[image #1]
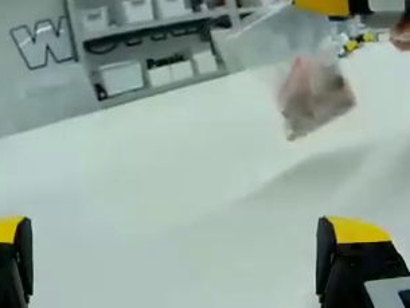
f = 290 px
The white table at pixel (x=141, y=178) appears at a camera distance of 33 cm.
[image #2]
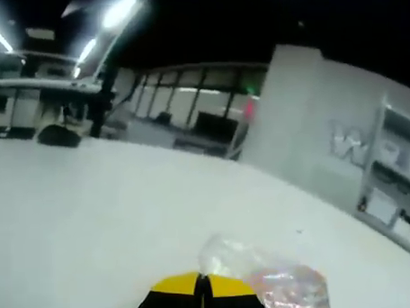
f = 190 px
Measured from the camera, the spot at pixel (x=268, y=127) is 256 cm away.
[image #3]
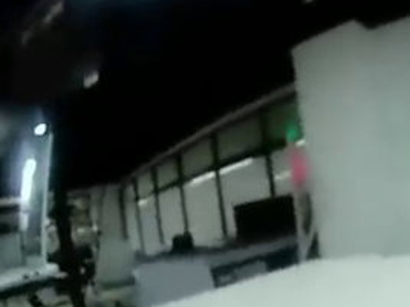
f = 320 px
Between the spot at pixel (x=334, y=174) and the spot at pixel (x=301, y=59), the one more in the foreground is the spot at pixel (x=334, y=174).
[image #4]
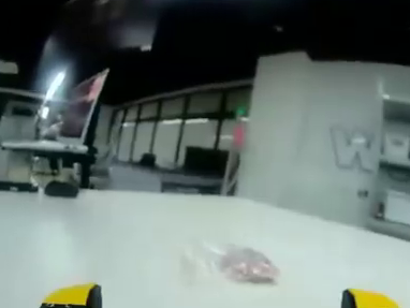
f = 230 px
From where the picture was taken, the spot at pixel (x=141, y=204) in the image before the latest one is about 564 cm away.
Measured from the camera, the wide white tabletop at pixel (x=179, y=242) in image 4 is 38 cm away.
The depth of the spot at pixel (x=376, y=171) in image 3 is 234 cm.
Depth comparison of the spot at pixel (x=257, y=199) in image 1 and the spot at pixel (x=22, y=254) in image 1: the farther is the spot at pixel (x=257, y=199) in image 1.
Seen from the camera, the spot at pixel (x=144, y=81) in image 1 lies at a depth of 265 cm.
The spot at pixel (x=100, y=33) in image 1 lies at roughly 212 cm from the camera.
